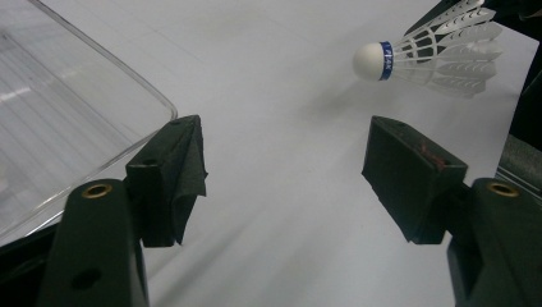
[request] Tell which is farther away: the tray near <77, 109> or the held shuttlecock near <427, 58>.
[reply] The tray.
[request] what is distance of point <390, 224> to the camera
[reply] 0.198 m.
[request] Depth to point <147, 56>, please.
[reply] 0.264 m.
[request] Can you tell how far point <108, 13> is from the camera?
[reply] 0.295 m.
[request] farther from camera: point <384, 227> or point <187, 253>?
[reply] Point <384, 227>.
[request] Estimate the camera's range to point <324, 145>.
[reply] 0.233 m.
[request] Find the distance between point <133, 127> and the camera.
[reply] 0.212 m.
